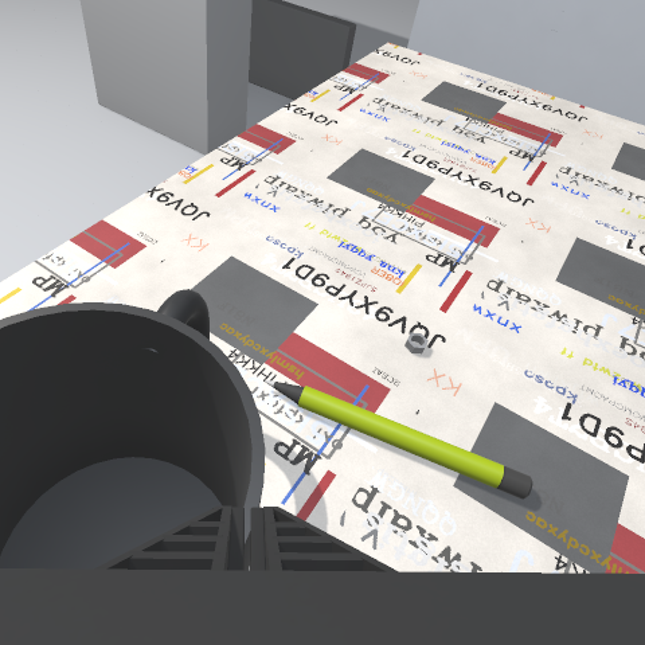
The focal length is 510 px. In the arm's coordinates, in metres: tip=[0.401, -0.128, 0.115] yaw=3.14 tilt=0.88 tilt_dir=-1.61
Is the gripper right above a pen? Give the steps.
Pen: at (409, 440)
Where the gripper would land if it went straight down: (232, 636)
Offset right in the picture ≈ 0.072 m
Offset up in the picture ≈ 0.071 m
Picture right, in the arm's axes = (cos(yaw), sin(yaw)) = (cos(3.14), sin(3.14)) = (-1.000, 0.002)
Picture up, in the arm's axes = (-sin(yaw), cos(yaw)) = (-0.002, -1.000)
Move = offset right · picture right + offset up · picture up = 0.072 · (-1.000, 0.002) + 0.071 · (-0.002, -1.000) = (-0.072, -0.071) m
New position = tip + move = (0.401, -0.128) + (-0.072, -0.071) = (0.329, -0.199) m
Length of the move = √((-0.072)² + (-0.071)²) = 0.101 m
Lined up (within 0.02 m)? 0.101 ≥ 0.02, so no
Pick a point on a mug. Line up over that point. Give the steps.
Mug: at (51, 444)
Where the gripper would land if it went straight down: (232, 636)
Offset right in the picture ≈ -0.068 m
Offset up in the picture ≈ 0.053 m
Picture right, in the arm's axes = (cos(yaw), sin(yaw)) = (cos(3.14), sin(3.14)) = (-1.000, 0.002)
Picture up, in the arm's axes = (-sin(yaw), cos(yaw)) = (-0.002, -1.000)
Move = offset right · picture right + offset up · picture up = -0.068 · (-1.000, 0.002) + 0.053 · (-0.002, -1.000) = (0.068, -0.053) m
New position = tip + move = (0.401, -0.128) + (0.068, -0.053) = (0.469, -0.181) m
Length of the move = √(0.068² + (-0.053)²) = 0.086 m
Lined up already (within 0.02 m)? 0.086 ≥ 0.02, so no
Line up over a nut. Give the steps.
Nut: at (417, 339)
Where the gripper would land if it went straight down: (232, 636)
Offset right in the picture ≈ 0.091 m
Offset up in the picture ≈ 0.133 m
Picture right, in the arm's axes = (cos(yaw), sin(yaw)) = (cos(3.14), sin(3.14)) = (-1.000, 0.002)
Picture up, in the arm's axes = (-sin(yaw), cos(yaw)) = (-0.002, -1.000)
Move = offset right · picture right + offset up · picture up = 0.091 · (-1.000, 0.002) + 0.133 · (-0.002, -1.000) = (-0.091, -0.133) m
New position = tip + move = (0.401, -0.128) + (-0.091, -0.133) = (0.310, -0.261) m
Length of the move = √((-0.091)² + (-0.133)²) = 0.161 m
Lined up already (within 0.02 m)? 0.161 ≥ 0.02, so no
